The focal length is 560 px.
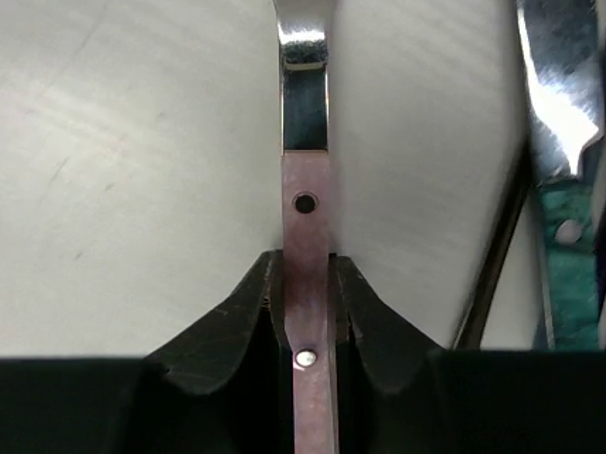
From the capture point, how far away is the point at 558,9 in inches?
4.65

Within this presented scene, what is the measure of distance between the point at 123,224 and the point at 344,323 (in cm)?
7.6

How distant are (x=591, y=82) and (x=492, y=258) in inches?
1.96

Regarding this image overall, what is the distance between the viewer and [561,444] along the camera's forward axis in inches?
1.21

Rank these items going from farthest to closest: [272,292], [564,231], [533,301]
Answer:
[533,301], [564,231], [272,292]

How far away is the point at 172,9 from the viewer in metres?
0.12

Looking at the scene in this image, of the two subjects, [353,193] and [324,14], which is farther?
[353,193]

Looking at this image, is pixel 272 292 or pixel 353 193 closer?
pixel 272 292

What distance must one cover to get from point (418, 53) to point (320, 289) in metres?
0.06

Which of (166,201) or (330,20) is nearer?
(330,20)

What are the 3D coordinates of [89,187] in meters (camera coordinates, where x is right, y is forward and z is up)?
(-0.054, 0.142, 0.010)

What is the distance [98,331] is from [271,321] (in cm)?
8.1

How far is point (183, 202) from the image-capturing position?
14.4 centimetres

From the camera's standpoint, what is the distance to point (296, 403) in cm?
15.2

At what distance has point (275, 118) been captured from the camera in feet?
0.44

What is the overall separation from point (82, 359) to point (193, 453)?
23mm

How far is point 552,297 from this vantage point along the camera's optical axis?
0.14 meters

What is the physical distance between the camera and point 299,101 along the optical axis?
0.13 metres

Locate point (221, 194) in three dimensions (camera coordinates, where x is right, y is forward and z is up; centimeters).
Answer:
(-2.1, 14.3, 0.8)

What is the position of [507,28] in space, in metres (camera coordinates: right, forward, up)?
(0.047, 0.124, 0.045)

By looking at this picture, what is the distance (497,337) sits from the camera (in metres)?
0.16

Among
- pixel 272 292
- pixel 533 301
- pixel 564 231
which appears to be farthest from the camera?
pixel 533 301
